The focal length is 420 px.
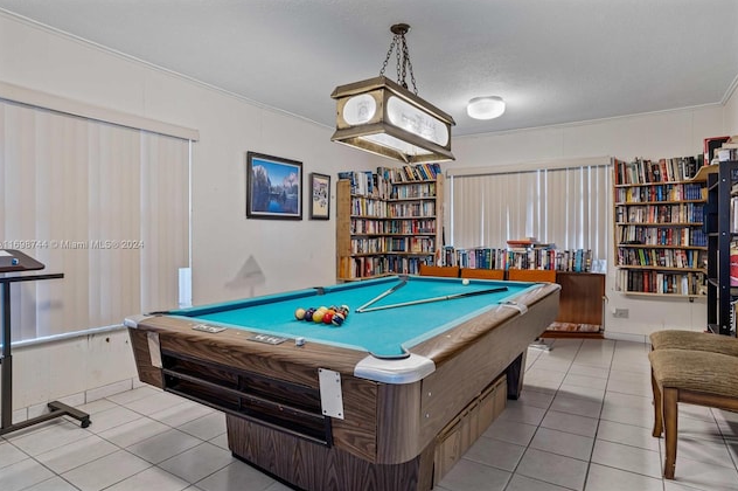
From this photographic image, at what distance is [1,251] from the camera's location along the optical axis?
92.2 inches

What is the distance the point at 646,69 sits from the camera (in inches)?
133

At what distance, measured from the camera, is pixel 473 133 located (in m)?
5.55

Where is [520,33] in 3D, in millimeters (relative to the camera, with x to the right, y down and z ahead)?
(991, -1390, 2779)

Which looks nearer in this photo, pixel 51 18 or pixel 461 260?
pixel 51 18

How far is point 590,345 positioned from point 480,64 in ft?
10.4

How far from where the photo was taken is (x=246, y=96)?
159 inches

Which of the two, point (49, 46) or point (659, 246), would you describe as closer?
point (49, 46)

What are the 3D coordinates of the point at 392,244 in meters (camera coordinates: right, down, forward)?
(0.34, -0.01, 6.00)

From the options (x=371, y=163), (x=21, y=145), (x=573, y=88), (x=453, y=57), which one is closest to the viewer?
(x=21, y=145)

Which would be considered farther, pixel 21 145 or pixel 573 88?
pixel 573 88

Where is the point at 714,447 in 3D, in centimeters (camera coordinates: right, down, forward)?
(189, 111, 233)

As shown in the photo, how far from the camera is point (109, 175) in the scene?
10.0 ft

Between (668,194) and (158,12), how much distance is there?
486cm

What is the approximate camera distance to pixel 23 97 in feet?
8.51

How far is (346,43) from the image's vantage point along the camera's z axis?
2.94 meters

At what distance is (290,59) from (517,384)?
2.91 meters

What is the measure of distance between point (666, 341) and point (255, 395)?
8.04ft

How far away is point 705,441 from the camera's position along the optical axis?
2393 millimetres

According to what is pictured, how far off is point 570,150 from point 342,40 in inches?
132

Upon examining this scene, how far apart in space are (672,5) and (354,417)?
2842 mm

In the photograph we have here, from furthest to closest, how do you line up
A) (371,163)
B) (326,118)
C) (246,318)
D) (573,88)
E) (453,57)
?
(371,163), (326,118), (573,88), (453,57), (246,318)

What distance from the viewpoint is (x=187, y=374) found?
169cm
